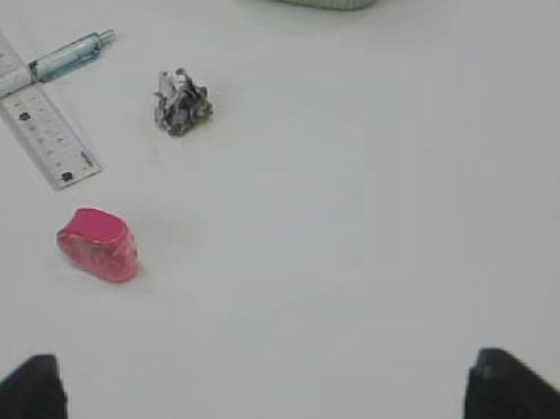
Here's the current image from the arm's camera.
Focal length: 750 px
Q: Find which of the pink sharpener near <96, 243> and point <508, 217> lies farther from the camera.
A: point <508, 217>
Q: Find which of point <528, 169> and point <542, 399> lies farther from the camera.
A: point <528, 169>
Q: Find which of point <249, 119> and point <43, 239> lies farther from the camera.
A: point <249, 119>
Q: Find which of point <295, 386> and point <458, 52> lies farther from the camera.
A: point <458, 52>
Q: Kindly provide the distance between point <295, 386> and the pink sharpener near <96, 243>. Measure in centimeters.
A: 11.8
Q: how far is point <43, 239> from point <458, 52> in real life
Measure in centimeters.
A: 29.7
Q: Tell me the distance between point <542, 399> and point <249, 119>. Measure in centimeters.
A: 37.7
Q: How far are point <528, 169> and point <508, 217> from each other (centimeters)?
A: 4.0
